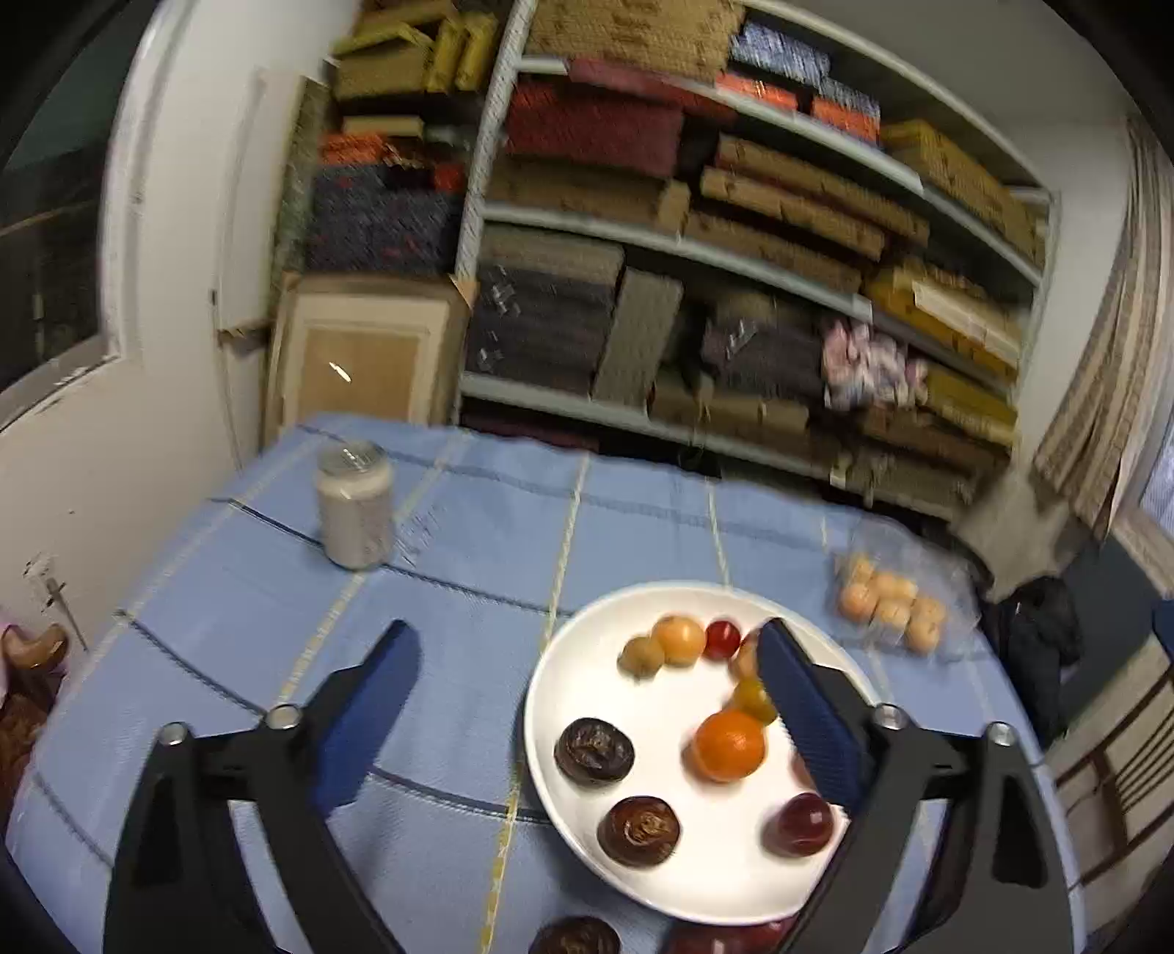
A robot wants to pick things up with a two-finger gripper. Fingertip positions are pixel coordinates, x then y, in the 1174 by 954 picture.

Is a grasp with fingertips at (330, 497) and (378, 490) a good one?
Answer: No

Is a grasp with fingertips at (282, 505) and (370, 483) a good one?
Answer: No

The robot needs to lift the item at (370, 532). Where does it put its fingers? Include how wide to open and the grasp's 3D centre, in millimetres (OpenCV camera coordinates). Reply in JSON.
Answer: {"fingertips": [[304, 499], [405, 487]], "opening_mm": 85, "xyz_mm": [-184, -5, 321]}

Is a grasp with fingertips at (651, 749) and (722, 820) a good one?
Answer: No

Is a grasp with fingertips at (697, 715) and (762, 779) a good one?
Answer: Yes

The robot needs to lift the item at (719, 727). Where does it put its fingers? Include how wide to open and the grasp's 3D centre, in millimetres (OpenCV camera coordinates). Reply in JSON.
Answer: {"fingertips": [[678, 719], [762, 792]], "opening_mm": 77, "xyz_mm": [82, 162, 244]}

